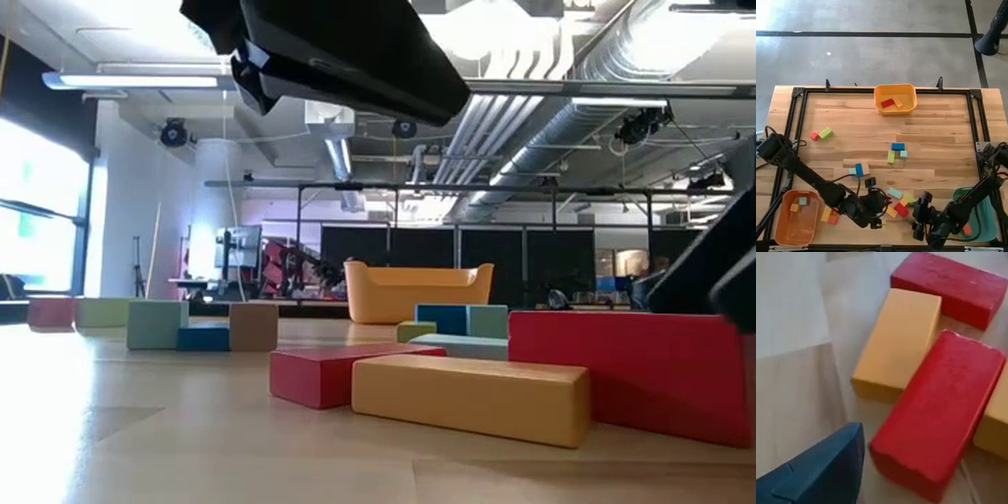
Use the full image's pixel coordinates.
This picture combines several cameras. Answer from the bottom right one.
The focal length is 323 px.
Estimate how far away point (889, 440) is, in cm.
11.3
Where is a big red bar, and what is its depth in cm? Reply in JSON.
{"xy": [937, 411], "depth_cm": 11.8}
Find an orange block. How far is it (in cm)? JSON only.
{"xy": [897, 342], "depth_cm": 15.2}
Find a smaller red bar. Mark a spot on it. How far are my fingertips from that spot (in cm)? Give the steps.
Where the fingertips would meet: pixel (946, 434), depth: about 10.9 cm
Smaller red bar: pixel (950, 287), depth: about 17.2 cm
Ahead = object depth - fingertip depth = 17.2 - 10.9 = 6.3 cm
Right of the fingertips: about 0.8 cm
Down from the fingertips: about -6.8 cm
Straight-line distance = sqrt(ahead^2 + right^2 + down^2) = sqrt(6.3^2 + 0.8^2 + (-6.8)^2) = 9.3 cm
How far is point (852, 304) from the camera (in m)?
0.188
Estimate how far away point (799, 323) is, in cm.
18.1
